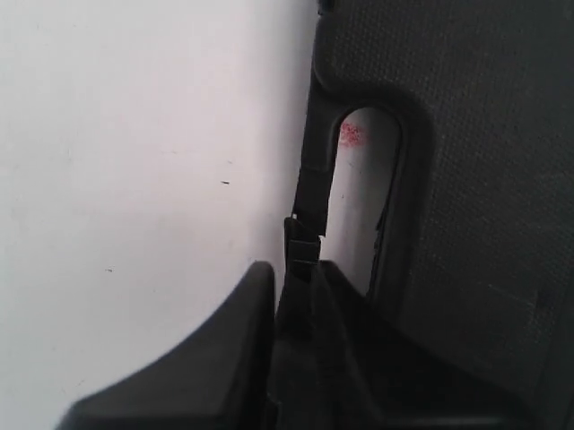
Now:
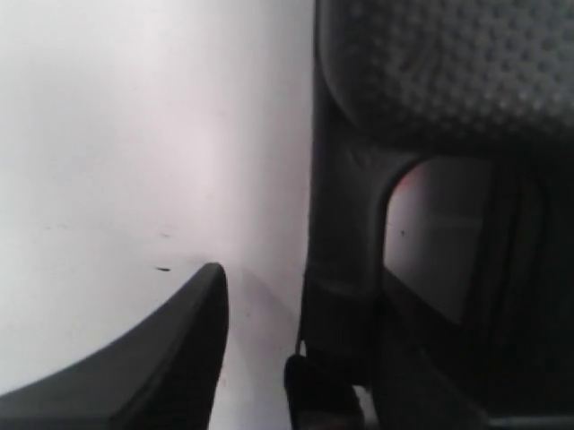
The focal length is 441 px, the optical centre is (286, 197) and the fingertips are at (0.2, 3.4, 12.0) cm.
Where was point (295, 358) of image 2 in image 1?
[290, 219]
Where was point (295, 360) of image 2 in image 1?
[290, 219]
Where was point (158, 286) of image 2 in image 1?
[221, 193]
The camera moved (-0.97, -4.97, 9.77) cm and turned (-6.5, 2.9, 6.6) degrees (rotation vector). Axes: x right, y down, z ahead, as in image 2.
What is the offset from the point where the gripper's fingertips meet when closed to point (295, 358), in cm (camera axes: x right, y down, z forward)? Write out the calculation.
Same point in image 1: (290, 219)
Lens distortion: small
Corrected for the turn = (290, 219) rotated by (6.5, -2.9, -6.6) degrees = (267, 170)
Shift in y = 170 - 358 = -188 px
Pixels from centre = 170 - 197 = -27 px
Depth = (focal length * move down - pixels from centre * move ahead) / shift = (441 * (-4.97) - (-27) * 9.77) / (-188) = (-2191.77 - (-263.79)) / (-188) = -1927.98 / (-188) = 10.3 cm
Right of the camera = (x - centre x) * depth / focal length = (295 - 286) * 10.3 / 441 = 0.2 cm
Down from the camera = (y - centre y) * depth / focal length = (358 - 197) * 10.3 / 441 = 3.8 cm
Offset = (right, down, depth) - fingertips = (0.2, 3.8, 10.3) - (0.2, 3.4, 12.0) = (0.0, 0.4, -1.7) cm
If I closed now, would that point be between the fingertips? yes
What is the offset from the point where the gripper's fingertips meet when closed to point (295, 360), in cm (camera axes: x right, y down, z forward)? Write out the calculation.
Same point in image 1: (290, 219)
Lens distortion: small
Corrected for the turn = (290, 219) rotated by (6.5, -2.9, -6.6) degrees = (267, 170)
Shift in y = 170 - 360 = -190 px
Pixels from centre = 170 - 197 = -27 px
Depth = (focal length * move down - pixels from centre * move ahead) / shift = (441 * (-4.97) - (-27) * 9.77) / (-190) = (-2191.77 - (-263.79)) / (-190) = -1927.98 / (-190) = 10.1 cm
Right of the camera = (x - centre x) * depth / focal length = (295 - 286) * 10.1 / 441 = 0.2 cm
Down from the camera = (y - centre y) * depth / focal length = (360 - 197) * 10.1 / 441 = 3.7 cm
Offset = (right, down, depth) - fingertips = (0.2, 3.7, 10.1) - (0.2, 3.4, 12.0) = (0.0, 0.3, -1.9) cm
If I closed now, would that point be between the fingertips? yes
